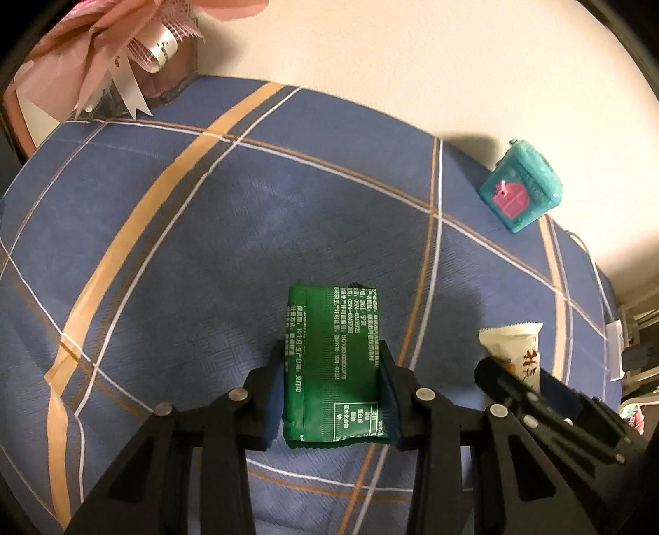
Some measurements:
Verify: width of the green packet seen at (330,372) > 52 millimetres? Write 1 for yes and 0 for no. 0
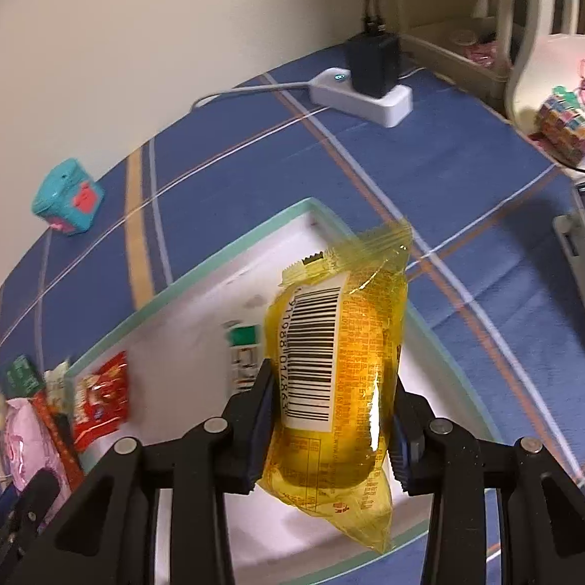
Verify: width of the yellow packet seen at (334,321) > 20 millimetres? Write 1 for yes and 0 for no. 1
